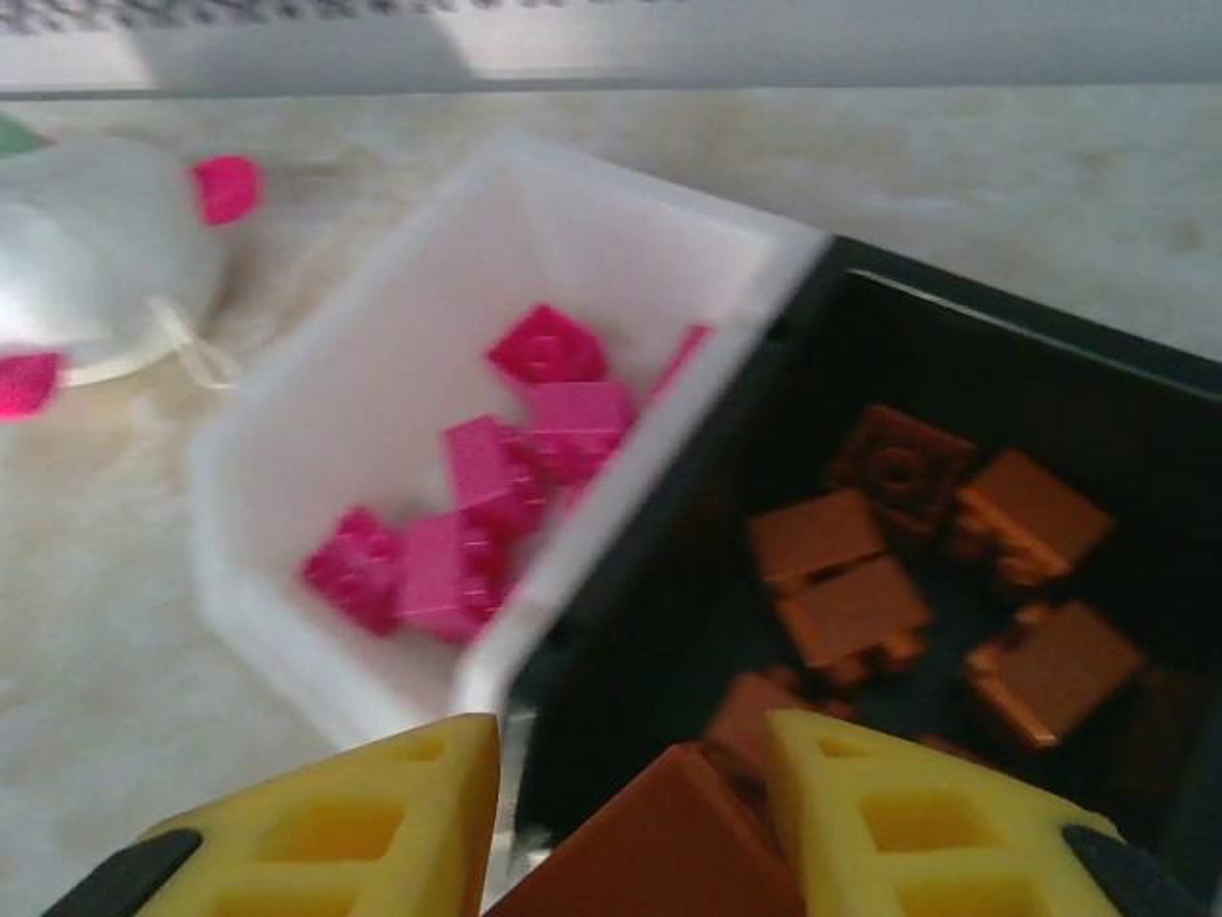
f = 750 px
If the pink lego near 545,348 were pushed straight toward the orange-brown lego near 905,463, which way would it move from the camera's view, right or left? Right
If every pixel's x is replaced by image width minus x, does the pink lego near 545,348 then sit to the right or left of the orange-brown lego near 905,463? Right
